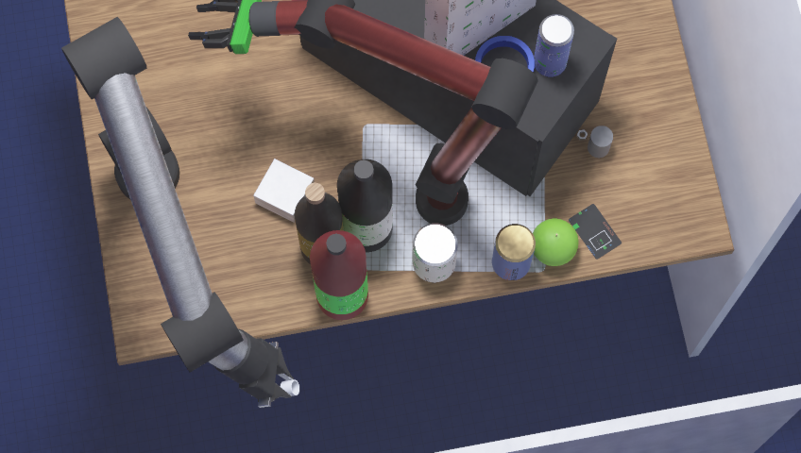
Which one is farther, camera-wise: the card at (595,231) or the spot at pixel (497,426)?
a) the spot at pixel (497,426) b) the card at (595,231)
a
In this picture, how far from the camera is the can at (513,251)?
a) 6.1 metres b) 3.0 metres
b
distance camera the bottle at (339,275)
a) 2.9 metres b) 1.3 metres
a
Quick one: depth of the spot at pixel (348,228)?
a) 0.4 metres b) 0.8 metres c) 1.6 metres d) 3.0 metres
d
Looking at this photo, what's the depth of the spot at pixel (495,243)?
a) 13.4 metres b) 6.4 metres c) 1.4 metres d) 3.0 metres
d
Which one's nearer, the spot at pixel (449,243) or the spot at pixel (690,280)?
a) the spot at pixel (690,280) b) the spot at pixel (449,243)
b
